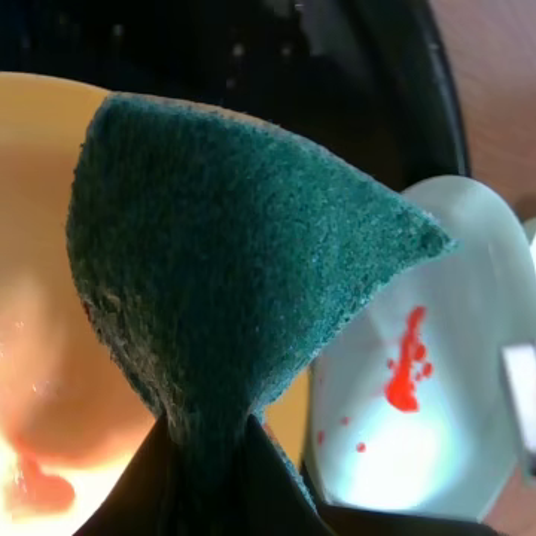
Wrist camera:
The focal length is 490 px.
<question>width of the green sponge, in inches? Answer in JSON.</question>
<answer>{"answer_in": 2.1}</answer>
